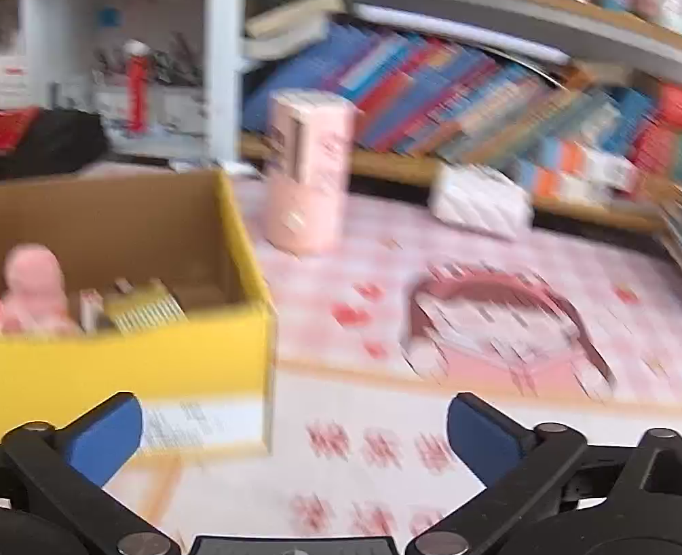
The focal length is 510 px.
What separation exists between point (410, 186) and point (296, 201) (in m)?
0.264

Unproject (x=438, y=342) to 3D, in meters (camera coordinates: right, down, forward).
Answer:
(0.085, 0.056, 0.434)

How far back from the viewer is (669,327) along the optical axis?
19.58 inches

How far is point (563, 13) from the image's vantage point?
24.42 inches

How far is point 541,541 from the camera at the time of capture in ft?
0.185

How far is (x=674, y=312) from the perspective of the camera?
20.67 inches

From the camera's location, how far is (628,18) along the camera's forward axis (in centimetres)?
52.9

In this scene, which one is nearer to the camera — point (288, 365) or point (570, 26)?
point (288, 365)

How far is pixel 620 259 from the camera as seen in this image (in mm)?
633

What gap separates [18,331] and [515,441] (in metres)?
0.301

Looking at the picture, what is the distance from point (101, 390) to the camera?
0.243 meters

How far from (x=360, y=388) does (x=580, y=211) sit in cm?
48.0

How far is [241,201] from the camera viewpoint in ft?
2.067

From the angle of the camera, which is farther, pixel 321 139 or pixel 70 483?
pixel 321 139

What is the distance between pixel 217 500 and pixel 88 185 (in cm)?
27.0

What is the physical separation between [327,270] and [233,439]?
0.818ft

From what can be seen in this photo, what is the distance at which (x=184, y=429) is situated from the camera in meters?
0.278

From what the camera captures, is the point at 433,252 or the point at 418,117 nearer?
the point at 433,252

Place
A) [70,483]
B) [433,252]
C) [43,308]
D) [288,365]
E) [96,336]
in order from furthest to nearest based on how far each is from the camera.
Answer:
1. [433,252]
2. [288,365]
3. [43,308]
4. [96,336]
5. [70,483]

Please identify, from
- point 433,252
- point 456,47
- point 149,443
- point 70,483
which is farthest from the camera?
point 456,47

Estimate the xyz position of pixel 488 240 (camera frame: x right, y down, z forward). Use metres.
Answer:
(0.187, -0.047, 0.622)

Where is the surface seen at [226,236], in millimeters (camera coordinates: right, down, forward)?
(-89, -32, 386)

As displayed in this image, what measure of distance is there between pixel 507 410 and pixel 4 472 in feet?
1.178
